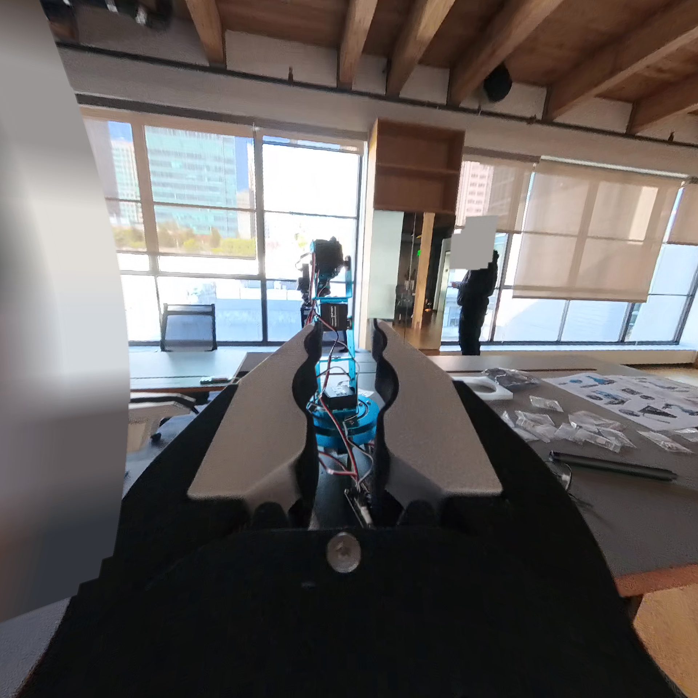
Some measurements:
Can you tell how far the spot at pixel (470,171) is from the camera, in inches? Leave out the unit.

140.9

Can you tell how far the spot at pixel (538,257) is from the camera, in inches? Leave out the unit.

159.1

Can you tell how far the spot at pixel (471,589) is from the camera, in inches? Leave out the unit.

1.8

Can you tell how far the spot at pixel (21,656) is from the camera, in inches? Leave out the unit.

15.9

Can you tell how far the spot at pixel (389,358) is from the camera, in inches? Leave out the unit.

4.1

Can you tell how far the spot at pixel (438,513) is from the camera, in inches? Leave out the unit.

2.5

